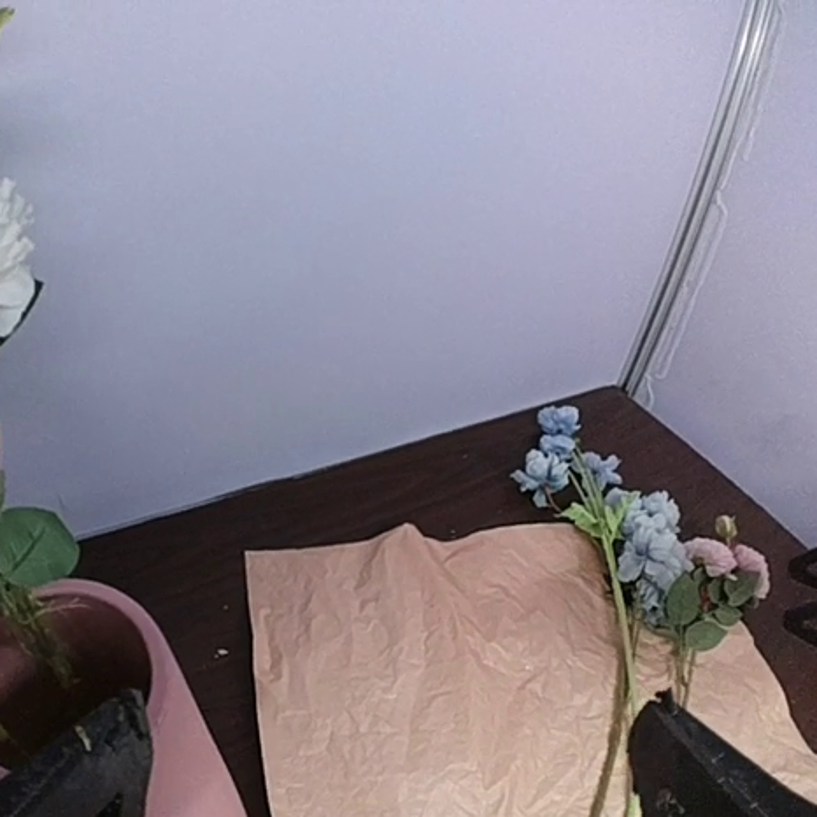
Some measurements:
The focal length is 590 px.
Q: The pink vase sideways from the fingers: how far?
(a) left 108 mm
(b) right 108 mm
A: a
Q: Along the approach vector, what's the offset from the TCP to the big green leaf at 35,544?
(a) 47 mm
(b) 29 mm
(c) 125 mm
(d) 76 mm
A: d
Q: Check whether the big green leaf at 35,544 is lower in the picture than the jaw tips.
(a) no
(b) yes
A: a
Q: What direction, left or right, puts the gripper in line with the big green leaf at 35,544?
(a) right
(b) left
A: b
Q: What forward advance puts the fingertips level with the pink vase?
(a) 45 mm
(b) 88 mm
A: b
